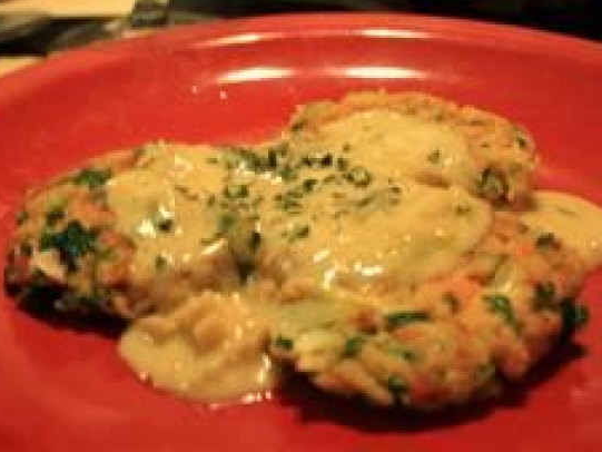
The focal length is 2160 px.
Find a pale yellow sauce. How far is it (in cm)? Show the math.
Pixel: (299, 239)
Opposite edges: (139, 284), (598, 208)
Size in pixels = sqrt((598 - 139)^2 + (284 - 208)^2) = 465 px
Physical size ≈ 15.3 cm
Distance = focal length * physical size / size in pixels = 2160 * 15.3 / 465 = 71.1 cm
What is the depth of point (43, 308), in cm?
72.7
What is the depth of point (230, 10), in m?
1.056
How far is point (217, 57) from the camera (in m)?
0.901
